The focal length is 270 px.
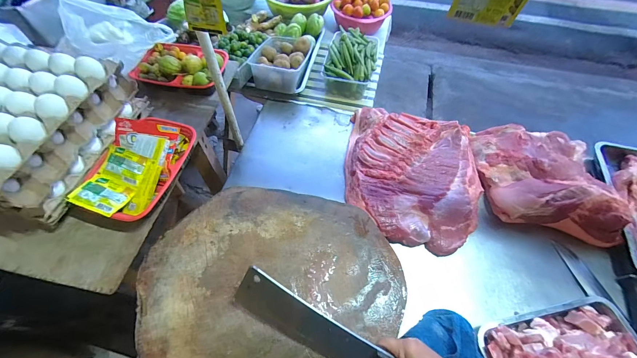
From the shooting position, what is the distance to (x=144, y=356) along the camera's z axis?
1.413 feet

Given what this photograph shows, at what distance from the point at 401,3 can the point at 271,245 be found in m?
2.677

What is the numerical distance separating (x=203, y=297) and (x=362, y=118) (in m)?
0.590

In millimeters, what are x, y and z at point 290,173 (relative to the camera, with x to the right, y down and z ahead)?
(-76, -16, 737)

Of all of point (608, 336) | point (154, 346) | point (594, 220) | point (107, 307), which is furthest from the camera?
point (107, 307)

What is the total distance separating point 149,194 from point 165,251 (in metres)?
0.111

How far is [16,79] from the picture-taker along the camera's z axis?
46.0cm

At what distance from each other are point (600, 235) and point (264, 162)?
0.820 metres

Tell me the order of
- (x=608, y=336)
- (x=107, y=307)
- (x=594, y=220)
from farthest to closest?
(x=107, y=307) > (x=594, y=220) > (x=608, y=336)

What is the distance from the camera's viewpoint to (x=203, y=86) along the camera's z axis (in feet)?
2.084

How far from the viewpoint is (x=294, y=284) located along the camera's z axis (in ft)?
1.622

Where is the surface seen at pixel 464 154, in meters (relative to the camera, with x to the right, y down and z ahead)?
(0.384, -0.064, 0.719)

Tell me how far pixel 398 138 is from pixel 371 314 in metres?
0.453

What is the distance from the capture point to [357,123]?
2.601 ft

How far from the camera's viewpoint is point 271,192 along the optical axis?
1.937 feet

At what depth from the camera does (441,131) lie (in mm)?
740

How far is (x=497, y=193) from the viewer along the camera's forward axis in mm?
674

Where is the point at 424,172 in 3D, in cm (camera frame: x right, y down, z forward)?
(26.9, -1.6, 69.5)

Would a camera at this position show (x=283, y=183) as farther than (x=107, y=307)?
No

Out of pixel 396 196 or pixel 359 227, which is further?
pixel 396 196

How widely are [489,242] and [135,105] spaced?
33.53 inches

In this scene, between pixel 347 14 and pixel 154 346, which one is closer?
pixel 154 346

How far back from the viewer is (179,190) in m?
1.220
